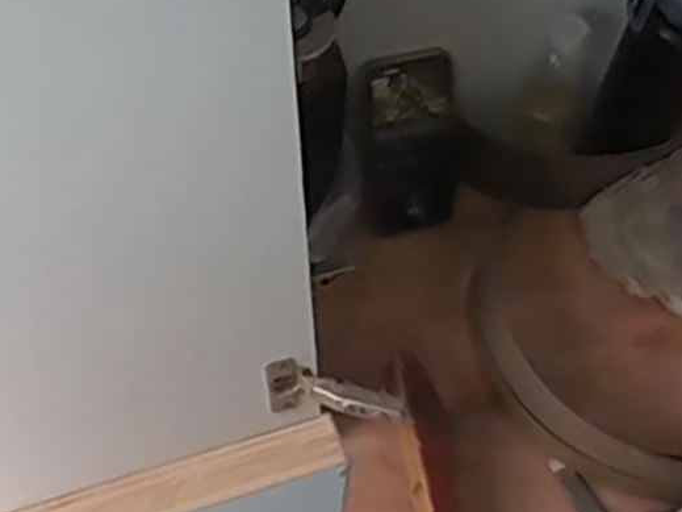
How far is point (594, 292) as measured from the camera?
0.890 m

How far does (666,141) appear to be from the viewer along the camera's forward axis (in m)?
0.887

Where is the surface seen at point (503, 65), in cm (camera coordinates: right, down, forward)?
(14.4, -16.5, 86.0)

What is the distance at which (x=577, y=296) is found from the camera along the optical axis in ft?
2.912

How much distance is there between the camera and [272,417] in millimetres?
732

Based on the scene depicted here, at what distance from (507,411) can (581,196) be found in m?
0.233

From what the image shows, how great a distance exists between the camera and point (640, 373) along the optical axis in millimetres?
845

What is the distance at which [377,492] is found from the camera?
77.2 cm

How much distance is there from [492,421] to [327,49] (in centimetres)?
34.6

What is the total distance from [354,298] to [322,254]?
3.05 inches

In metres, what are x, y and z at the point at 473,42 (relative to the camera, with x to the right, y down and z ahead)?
(0.116, -0.183, 0.856)

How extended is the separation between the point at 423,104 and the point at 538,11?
0.397ft

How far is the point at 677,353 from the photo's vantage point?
2.826 feet

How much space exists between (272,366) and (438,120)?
30.2 centimetres

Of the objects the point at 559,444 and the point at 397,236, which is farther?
the point at 397,236

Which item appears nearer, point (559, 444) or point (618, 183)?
point (559, 444)

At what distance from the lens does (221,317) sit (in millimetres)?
678

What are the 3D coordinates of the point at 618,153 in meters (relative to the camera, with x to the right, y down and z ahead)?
(0.260, -0.093, 0.902)

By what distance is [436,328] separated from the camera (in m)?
0.858
